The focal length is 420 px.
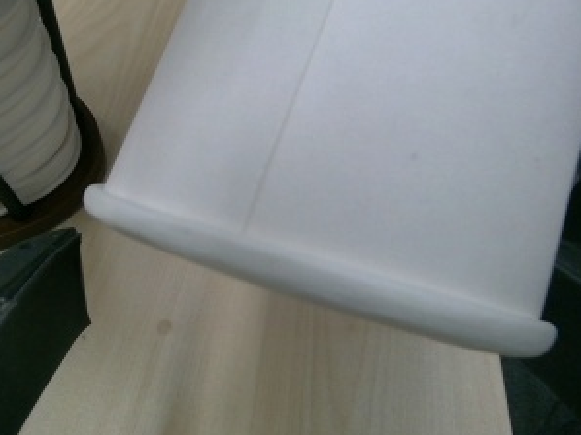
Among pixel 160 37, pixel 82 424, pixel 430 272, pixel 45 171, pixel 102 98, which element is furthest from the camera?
pixel 160 37

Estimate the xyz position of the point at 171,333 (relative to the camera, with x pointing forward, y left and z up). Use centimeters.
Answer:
(17.6, 5.1, -5.0)

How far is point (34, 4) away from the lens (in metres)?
0.14

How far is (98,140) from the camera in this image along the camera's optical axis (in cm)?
21.1

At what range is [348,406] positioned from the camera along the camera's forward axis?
0.578 feet

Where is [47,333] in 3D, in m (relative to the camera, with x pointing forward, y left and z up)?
(0.067, 0.041, -0.020)

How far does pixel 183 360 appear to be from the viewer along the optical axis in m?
0.17

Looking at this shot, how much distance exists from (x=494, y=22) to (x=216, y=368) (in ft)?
0.51

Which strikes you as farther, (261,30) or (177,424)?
(177,424)

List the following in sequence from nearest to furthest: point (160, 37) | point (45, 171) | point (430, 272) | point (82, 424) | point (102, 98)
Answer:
point (430, 272), point (82, 424), point (45, 171), point (102, 98), point (160, 37)

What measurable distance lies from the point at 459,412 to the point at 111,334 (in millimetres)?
150

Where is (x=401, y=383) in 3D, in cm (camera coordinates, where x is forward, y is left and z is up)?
(18.7, -4.7, -7.1)

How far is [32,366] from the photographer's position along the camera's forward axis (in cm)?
6.2

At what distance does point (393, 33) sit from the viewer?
0.05 m

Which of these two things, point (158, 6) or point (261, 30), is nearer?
point (261, 30)

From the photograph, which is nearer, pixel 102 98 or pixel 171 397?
pixel 171 397

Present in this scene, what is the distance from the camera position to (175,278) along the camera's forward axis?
0.19 metres

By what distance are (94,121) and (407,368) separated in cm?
19.7

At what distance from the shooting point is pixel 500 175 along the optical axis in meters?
0.05

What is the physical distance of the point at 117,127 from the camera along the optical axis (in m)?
0.23

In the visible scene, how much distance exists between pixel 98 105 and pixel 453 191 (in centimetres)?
24.0

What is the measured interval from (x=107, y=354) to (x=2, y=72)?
113mm

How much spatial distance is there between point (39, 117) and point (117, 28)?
0.16 meters
